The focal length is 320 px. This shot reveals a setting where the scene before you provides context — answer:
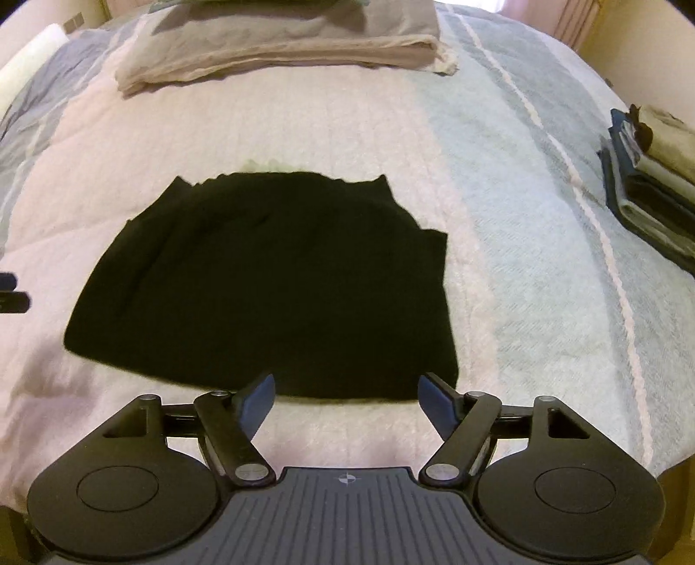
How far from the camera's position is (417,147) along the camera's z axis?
0.417 metres

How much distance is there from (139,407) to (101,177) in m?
0.515

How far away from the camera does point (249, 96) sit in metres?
0.465

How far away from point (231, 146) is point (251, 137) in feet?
0.104

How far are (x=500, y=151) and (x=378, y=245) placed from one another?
28.7 cm

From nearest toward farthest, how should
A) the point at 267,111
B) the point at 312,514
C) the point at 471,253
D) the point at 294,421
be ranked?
the point at 312,514 → the point at 294,421 → the point at 471,253 → the point at 267,111

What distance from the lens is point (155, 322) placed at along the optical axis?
0.308 m

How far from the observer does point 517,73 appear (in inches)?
21.01

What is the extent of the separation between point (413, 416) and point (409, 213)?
22.6 centimetres

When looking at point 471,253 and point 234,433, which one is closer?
point 234,433

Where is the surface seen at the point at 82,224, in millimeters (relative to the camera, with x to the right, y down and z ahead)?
(-382, -112, 368)

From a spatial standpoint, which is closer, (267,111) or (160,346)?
(160,346)

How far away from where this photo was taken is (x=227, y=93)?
471 millimetres

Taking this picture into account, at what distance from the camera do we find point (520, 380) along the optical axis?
29.7 centimetres

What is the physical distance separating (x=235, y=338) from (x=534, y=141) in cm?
56.1

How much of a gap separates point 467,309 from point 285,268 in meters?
0.196

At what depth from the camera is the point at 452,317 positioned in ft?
1.053

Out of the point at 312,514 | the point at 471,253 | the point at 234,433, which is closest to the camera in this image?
the point at 312,514

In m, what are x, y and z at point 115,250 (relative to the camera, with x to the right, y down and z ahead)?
(-0.280, -0.061, 0.340)

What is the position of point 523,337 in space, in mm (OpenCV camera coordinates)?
(206, 43, 314)

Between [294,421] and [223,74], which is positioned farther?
[223,74]

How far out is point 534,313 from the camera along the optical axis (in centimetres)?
32.4

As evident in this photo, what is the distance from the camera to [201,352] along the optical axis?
11.72 inches
